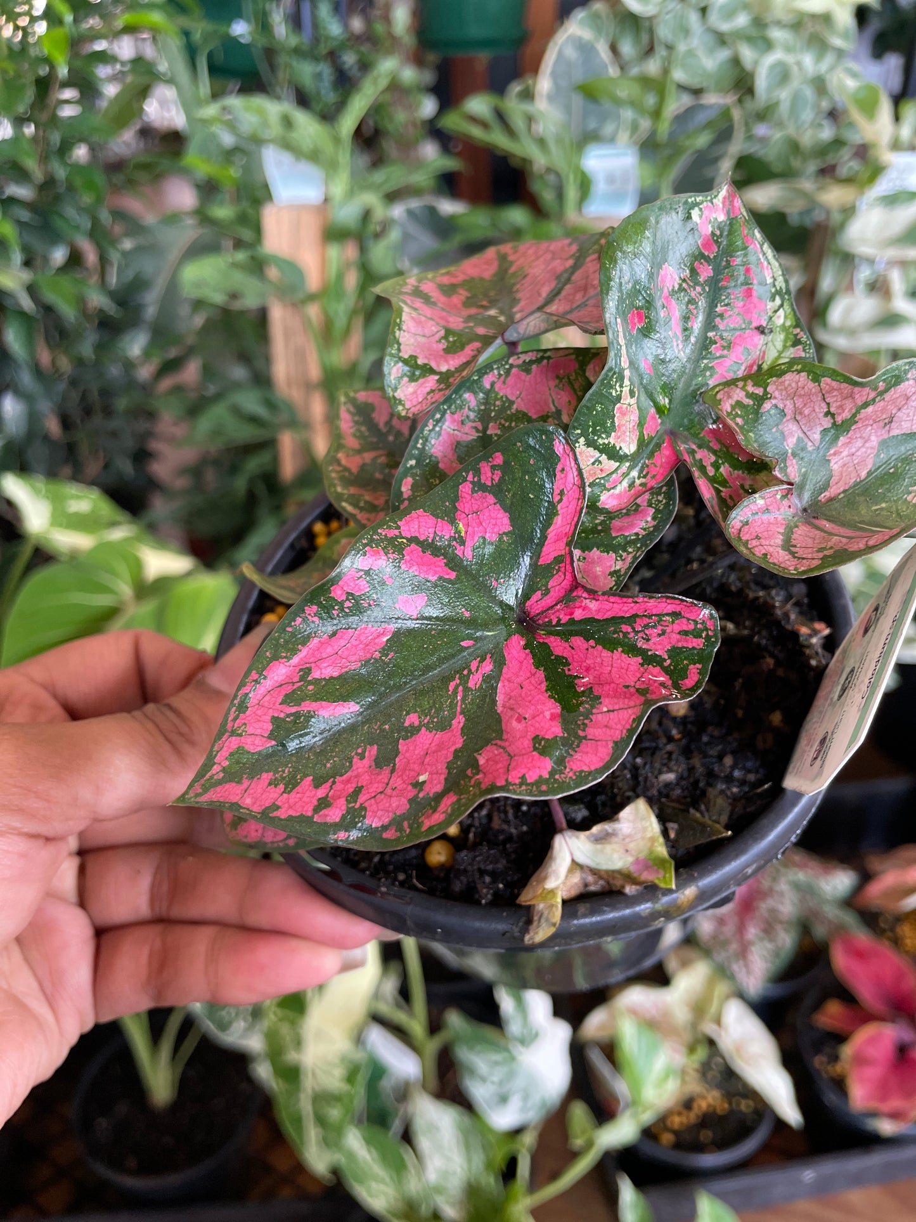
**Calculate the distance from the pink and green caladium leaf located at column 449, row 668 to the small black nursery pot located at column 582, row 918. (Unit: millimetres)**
63 millimetres.

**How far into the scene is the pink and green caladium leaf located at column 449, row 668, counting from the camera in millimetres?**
225 millimetres.

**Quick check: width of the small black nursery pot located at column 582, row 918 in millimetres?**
129 millimetres.

